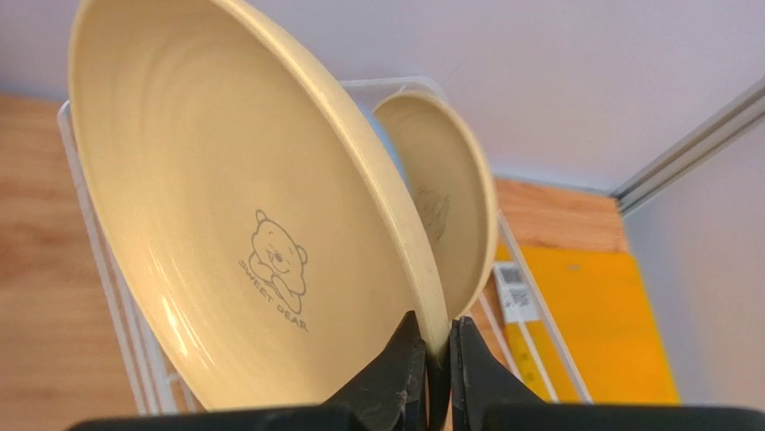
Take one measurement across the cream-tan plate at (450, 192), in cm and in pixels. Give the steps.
Real size ≈ 16.5 cm
Edge pixels: (413, 92), (484, 283)
Apparent size = √((484 - 413)² + (283 - 92)²) = 204 px
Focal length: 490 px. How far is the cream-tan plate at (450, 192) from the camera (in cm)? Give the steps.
Depth = focal length · real size / apparent size = 490 · 16.5 / 204 = 39.6 cm
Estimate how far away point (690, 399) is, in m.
0.620
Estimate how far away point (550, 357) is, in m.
0.538
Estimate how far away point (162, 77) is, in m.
0.165
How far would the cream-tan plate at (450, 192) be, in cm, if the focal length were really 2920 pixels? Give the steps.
Depth = focal length · real size / apparent size = 2920 · 16.5 / 204 = 236.2 cm
